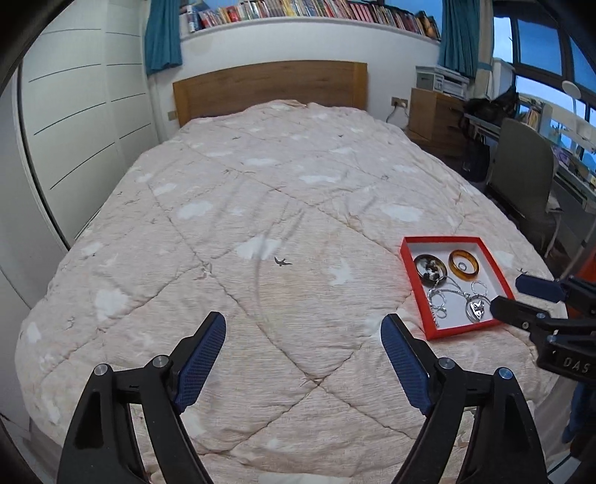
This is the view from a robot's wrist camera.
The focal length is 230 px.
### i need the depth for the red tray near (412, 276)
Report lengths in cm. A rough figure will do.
The red tray near (412, 276) sits about 37 cm away.

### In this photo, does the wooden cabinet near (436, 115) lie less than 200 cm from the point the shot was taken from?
yep

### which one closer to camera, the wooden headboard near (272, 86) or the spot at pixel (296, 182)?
The spot at pixel (296, 182), by the look of it.

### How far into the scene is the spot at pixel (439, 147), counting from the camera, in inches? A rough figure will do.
Approximately 59 in.

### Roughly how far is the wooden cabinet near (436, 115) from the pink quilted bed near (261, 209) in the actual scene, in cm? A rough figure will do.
Around 168 cm, point to point.

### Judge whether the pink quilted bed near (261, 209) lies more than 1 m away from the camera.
nope

